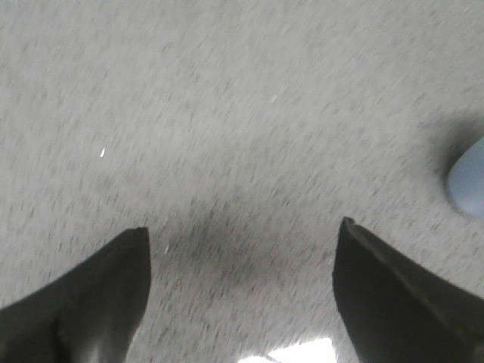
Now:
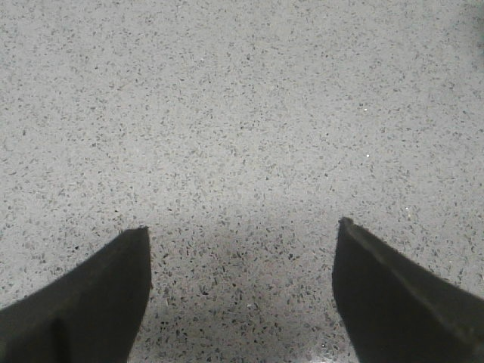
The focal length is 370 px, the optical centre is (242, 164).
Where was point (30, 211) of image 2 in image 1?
out of view
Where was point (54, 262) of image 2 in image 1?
out of view
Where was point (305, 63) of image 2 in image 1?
[267, 215]
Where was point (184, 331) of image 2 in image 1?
out of view
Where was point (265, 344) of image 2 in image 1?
out of view
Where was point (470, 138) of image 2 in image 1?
hidden
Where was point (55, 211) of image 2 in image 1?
out of view
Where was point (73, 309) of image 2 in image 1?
on the gripper
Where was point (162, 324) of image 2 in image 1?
out of view
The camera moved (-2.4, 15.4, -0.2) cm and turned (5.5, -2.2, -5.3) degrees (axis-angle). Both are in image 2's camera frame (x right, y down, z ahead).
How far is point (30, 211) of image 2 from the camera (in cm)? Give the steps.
Same point in image 1: out of view, so can't triangulate
Depth ≈ 23.8 cm
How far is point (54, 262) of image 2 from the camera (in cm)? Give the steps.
Same point in image 1: out of view, so can't triangulate
Depth ≈ 22.6 cm
